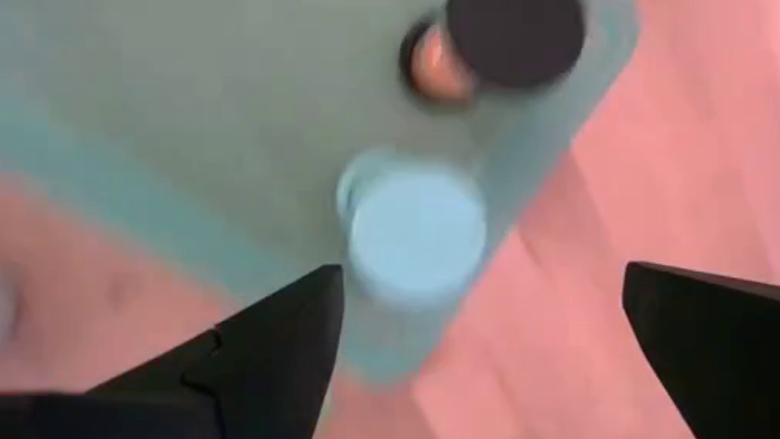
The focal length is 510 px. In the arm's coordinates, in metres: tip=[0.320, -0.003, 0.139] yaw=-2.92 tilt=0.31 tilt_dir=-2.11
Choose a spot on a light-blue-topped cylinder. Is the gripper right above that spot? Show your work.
Light-blue-topped cylinder: pixel (411, 227)
Going straight down, the gripper lands at: (439, 236)
Offset right in the image ~ -0.010 m
Offset up in the image ~ 0.003 m
Image right, in the arm's axes = (cos(yaw), sin(yaw)) = (cos(-2.92), sin(-2.92)) = (-0.976, -0.220)
Image up, in the arm's axes = (-sin(yaw), cos(yaw)) = (0.220, -0.976)
Move = offset right * image right + offset up * image up = -0.010 * (-0.976, -0.220) + 0.003 * (0.220, -0.976) = (0.010, -0.001) m
New position = tip + move = (0.320, -0.003) + (0.010, -0.001) = (0.330, -0.004) m
Length of the move = sqrt(0.010**2 + (-0.001)**2) = 0.010 m
Lined up (within 0.02 m)? 0.010 < 0.02, so yes
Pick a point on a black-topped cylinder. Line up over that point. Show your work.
Black-topped cylinder: pixel (515, 19)
Going straight down, the gripper lands at: (439, 236)
Offset right in the image ~ 0.023 m
Offset up in the image ~ 0.068 m
Image right, in the arm's axes = (cos(yaw), sin(yaw)) = (cos(-2.92), sin(-2.92)) = (-0.976, -0.220)
Image up, in the arm's axes = (-sin(yaw), cos(yaw)) = (0.220, -0.976)
Move = offset right * image right + offset up * image up = 0.023 * (-0.976, -0.220) + 0.068 * (0.220, -0.976) = (-0.007, -0.071) m
New position = tip + move = (0.320, -0.003) + (-0.007, -0.071) = (0.313, -0.074) m
Length of the move = sqrt((-0.007)**2 + (-0.071)**2) = 0.071 m
Lined up to begin with (within 0.02 m)? 0.071 >= 0.02, so no
